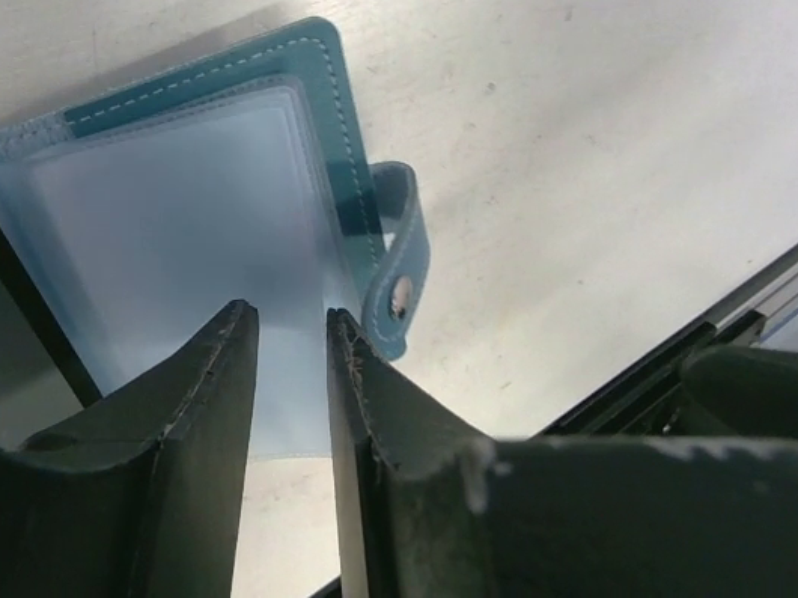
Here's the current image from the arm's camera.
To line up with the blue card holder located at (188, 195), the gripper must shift left.
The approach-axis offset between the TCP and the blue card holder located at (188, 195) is 1.5 centimeters.
